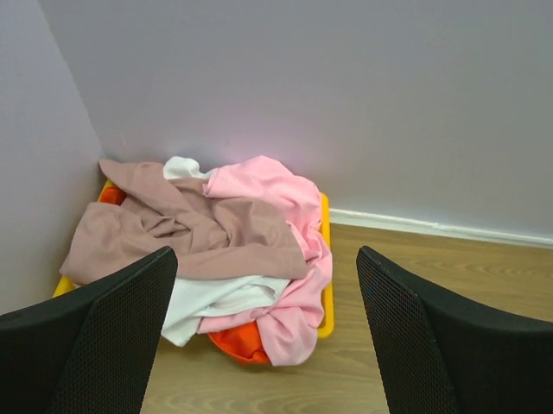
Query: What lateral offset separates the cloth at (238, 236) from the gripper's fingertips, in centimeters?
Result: The left-right offset of the cloth at (238, 236) with respect to the end effector is 5.1 centimeters to the left.
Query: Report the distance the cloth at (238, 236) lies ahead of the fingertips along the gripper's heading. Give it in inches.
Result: The gripper's remaining advance to be level with the cloth at (238, 236) is 8.0 inches.
